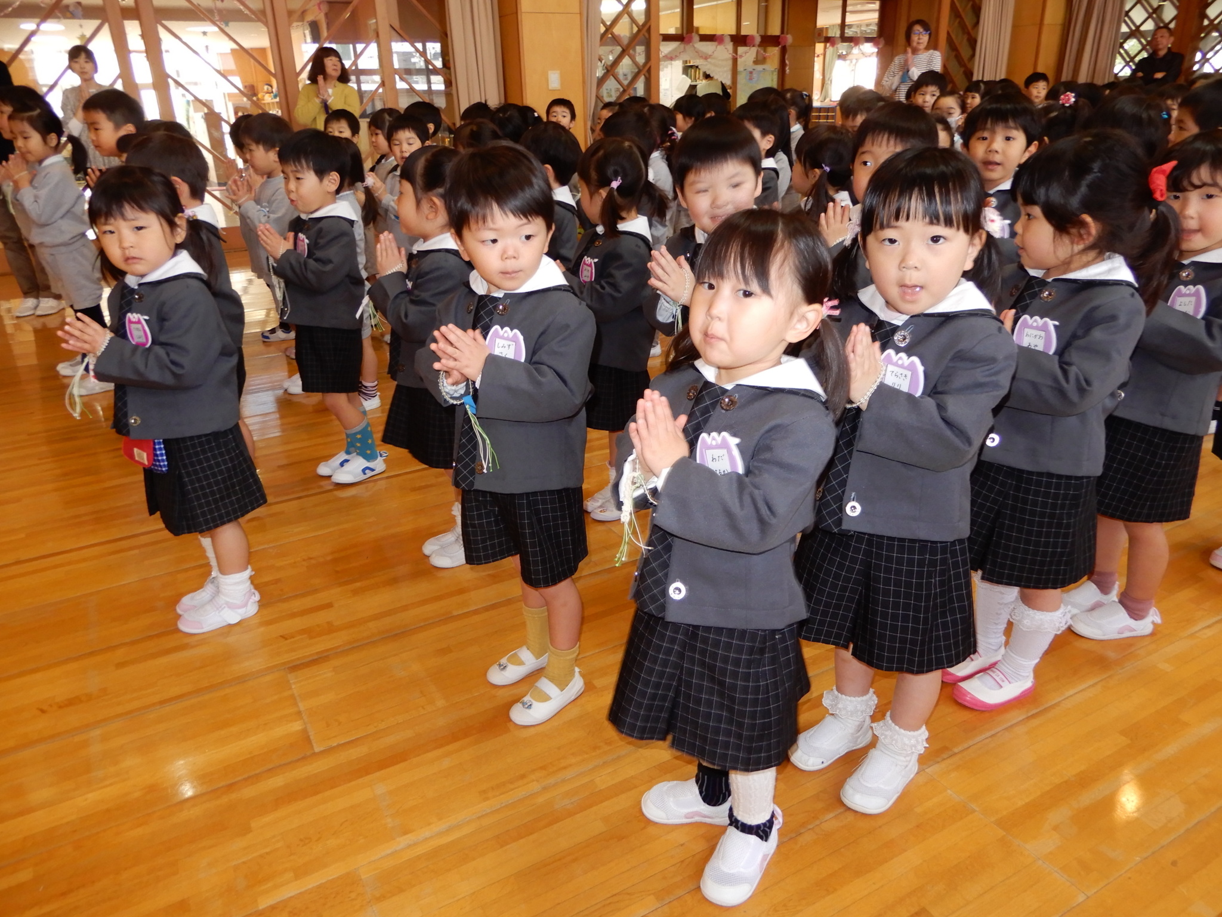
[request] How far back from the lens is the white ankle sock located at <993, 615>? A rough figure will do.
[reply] 71 inches
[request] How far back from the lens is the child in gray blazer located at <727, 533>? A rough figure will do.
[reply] 47 inches
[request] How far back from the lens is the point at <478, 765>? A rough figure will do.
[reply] 65 inches
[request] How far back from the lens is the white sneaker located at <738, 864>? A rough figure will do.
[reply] 55 inches
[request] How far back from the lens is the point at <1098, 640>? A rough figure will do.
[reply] 75 inches
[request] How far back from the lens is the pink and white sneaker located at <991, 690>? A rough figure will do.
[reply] 69 inches
